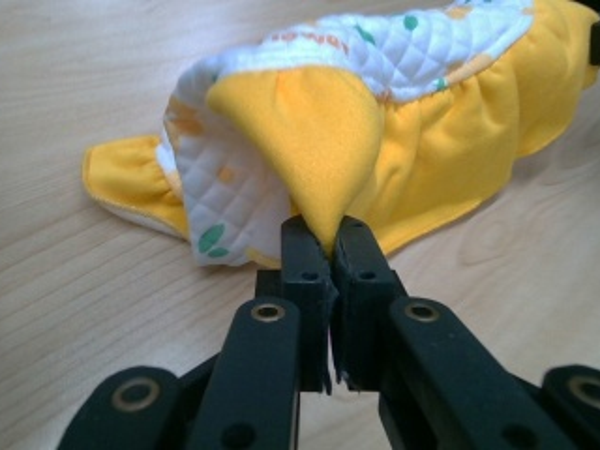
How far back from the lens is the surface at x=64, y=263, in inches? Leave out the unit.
6.6

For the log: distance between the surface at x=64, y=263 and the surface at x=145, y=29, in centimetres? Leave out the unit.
18.1

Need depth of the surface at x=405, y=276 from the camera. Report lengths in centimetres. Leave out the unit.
20.2

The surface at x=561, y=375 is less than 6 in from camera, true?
yep

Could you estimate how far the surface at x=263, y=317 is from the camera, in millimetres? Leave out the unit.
72

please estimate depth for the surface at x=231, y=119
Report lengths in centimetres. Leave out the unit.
11.4

